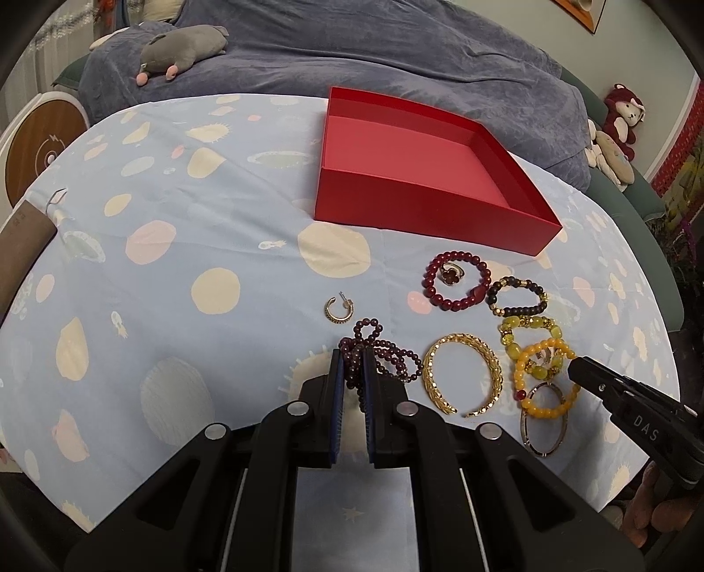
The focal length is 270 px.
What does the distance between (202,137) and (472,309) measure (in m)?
0.350

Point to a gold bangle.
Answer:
(489,361)

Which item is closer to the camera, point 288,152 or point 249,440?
point 249,440

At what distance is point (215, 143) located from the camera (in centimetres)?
25.4

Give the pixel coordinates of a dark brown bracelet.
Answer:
[524,310]

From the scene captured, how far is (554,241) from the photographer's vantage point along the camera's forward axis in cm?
28.1

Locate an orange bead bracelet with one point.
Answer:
(546, 412)

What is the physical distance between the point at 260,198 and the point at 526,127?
1.132 m

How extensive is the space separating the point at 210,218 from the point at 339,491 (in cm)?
20.6

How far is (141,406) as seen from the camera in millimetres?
105

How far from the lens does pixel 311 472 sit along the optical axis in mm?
113

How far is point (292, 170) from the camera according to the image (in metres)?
0.241

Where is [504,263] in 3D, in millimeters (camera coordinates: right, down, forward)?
(144, -21, 227)

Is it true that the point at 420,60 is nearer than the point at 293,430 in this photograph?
No

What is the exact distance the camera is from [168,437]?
0.102 m

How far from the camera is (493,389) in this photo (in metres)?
0.156

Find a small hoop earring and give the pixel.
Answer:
(338, 310)

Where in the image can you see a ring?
[451, 275]

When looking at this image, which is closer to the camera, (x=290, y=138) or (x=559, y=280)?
(x=559, y=280)

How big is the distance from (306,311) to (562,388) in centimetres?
21.7

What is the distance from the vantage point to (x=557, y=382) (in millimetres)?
167

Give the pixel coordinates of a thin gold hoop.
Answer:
[544,449]

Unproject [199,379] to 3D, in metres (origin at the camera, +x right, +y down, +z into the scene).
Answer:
(-0.084, 0.051, 0.126)
